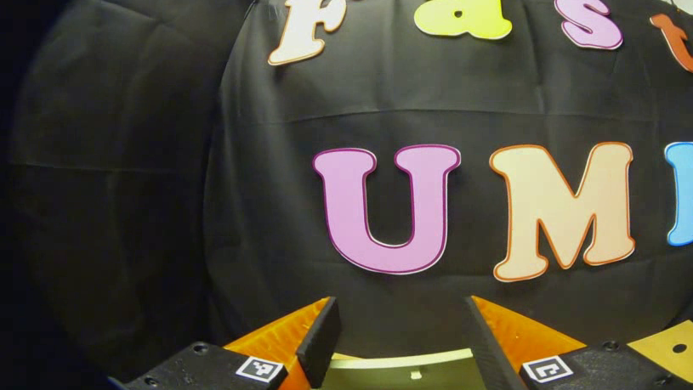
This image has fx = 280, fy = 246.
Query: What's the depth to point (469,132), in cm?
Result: 42.1 cm
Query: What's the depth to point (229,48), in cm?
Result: 63.3 cm
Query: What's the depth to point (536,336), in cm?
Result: 7.4 cm
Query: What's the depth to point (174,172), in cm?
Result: 57.0 cm
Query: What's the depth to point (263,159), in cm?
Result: 58.9 cm
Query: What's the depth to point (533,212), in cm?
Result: 39.1 cm
